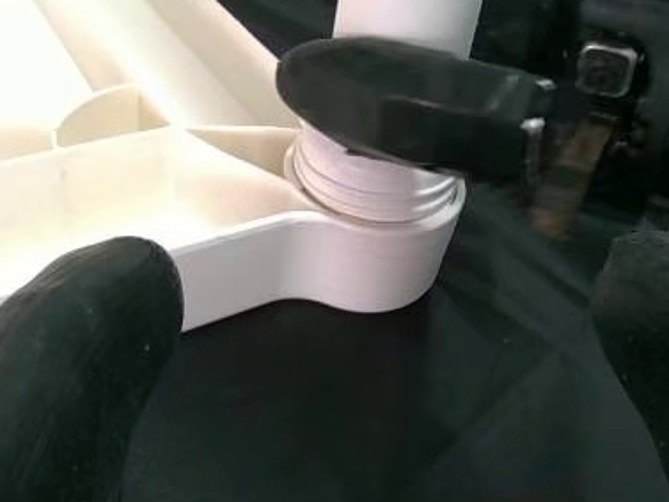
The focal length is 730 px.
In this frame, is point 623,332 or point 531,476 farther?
point 531,476

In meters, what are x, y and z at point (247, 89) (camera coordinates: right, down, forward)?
(-0.032, -0.059, 0.264)

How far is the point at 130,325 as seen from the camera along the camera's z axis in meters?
0.083

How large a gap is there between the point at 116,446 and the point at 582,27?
14.6 centimetres

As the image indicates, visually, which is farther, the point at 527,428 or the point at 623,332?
the point at 527,428

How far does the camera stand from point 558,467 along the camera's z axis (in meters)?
0.197

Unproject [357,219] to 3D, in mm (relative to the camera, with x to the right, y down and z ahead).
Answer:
(7, -9, 208)

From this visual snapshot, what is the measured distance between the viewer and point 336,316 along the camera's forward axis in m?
0.231

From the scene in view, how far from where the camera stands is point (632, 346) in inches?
3.64

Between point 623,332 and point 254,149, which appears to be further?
point 254,149

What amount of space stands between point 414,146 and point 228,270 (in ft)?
0.227

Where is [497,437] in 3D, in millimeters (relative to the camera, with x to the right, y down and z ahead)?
(45, 52, 201)

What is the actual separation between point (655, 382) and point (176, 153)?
0.530ft

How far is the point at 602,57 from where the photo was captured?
163 millimetres

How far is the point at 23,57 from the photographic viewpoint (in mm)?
293

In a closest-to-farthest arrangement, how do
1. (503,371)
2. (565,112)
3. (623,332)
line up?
(623,332) → (565,112) → (503,371)

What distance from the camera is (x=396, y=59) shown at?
0.165 meters

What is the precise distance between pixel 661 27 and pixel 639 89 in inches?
0.55

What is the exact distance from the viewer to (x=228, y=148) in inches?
8.81

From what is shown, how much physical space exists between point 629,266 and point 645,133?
0.274 ft

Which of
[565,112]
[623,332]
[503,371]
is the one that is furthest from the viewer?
[503,371]

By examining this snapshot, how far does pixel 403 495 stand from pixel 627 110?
10.9 centimetres

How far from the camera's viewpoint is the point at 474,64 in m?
0.159
